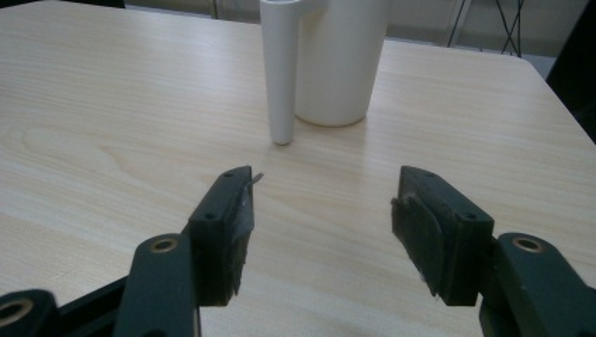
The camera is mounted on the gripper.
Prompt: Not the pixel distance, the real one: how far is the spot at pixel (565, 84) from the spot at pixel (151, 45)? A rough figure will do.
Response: 126 cm or so.

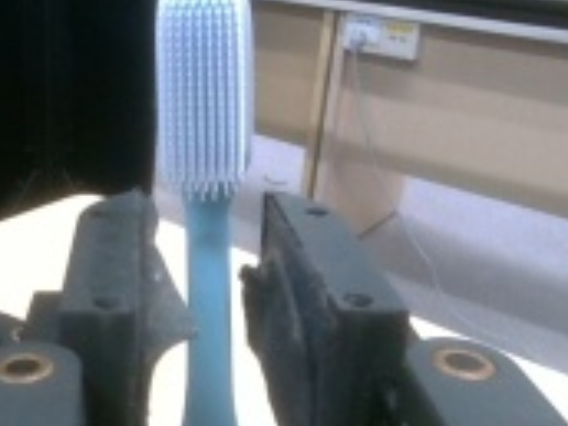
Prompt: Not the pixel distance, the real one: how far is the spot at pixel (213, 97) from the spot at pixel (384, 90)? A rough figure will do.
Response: 159 cm or so.

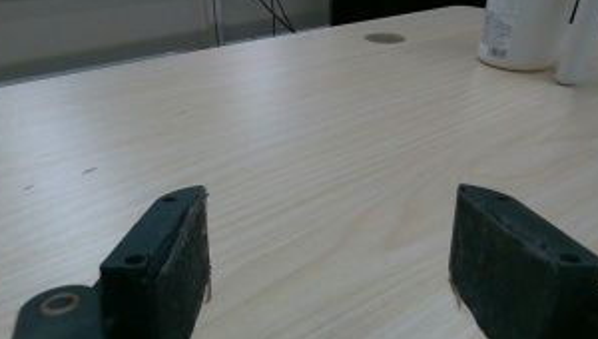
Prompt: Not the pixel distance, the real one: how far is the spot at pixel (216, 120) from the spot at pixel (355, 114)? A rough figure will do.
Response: 10 cm or so.

